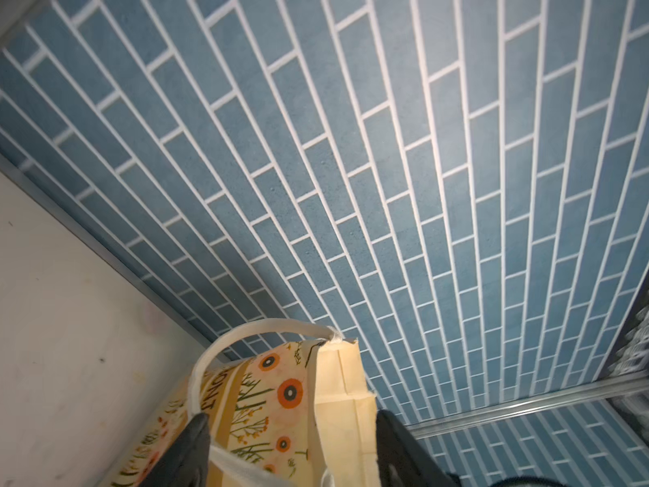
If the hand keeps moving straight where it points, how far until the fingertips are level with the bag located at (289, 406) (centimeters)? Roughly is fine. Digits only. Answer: 12
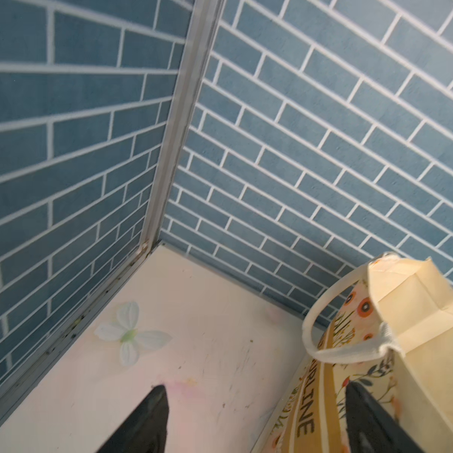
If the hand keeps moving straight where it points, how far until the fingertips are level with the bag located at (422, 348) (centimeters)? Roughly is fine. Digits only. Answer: 24
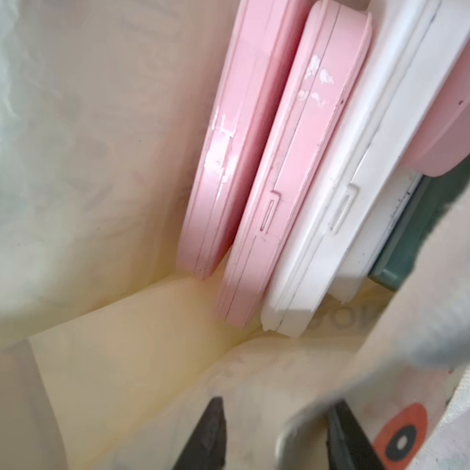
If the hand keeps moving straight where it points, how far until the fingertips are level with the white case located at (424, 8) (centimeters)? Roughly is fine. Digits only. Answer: 7
